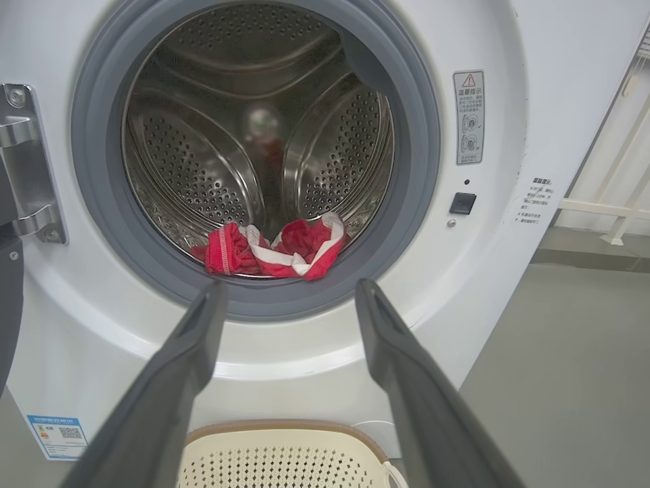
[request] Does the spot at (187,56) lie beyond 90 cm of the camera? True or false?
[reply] false
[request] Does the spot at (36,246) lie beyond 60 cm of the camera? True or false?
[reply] false
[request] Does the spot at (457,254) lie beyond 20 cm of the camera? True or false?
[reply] true
